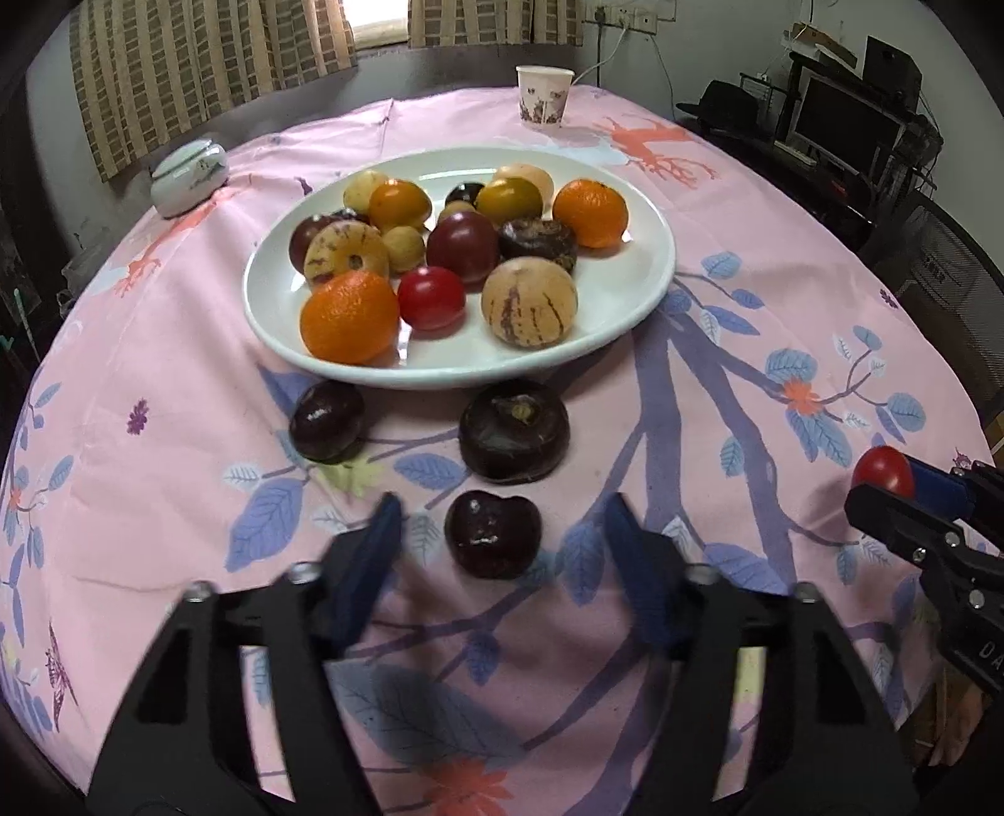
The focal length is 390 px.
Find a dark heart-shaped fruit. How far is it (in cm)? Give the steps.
Location: (492, 533)
Edge pixels: (444, 529), (540, 544)
Span in the image = sqrt((540 - 444)^2 + (544 - 529)^2) = 97 px
True span ≈ 3.1 cm
Depth = focal length * true span / span in the image = 390 * 3.1 / 97 = 12.5 cm
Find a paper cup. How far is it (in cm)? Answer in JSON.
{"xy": [545, 95], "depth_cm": 36.1}
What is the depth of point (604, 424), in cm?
16.2
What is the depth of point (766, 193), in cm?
29.9
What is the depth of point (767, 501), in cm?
13.4
